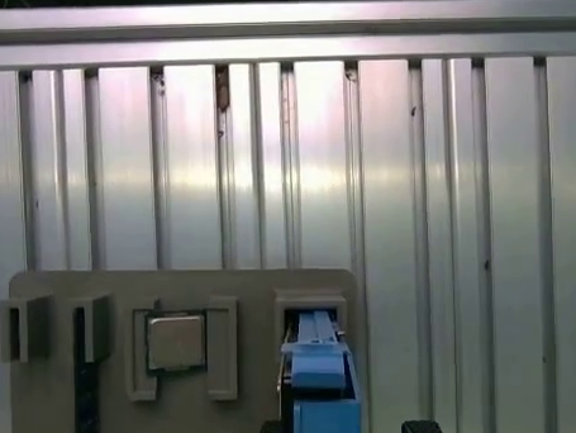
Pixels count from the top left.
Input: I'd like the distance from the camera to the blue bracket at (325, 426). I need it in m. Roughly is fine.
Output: Maybe 0.15m.
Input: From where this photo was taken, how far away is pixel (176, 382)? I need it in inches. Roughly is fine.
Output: The camera is 12in from pixel (176, 382).
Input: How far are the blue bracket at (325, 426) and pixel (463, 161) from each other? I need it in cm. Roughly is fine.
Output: ~22cm
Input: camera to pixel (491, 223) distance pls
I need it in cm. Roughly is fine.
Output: It's about 31cm away.
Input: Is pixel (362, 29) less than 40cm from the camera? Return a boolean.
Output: True
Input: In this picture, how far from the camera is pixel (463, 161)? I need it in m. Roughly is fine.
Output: I'd say 0.31m.
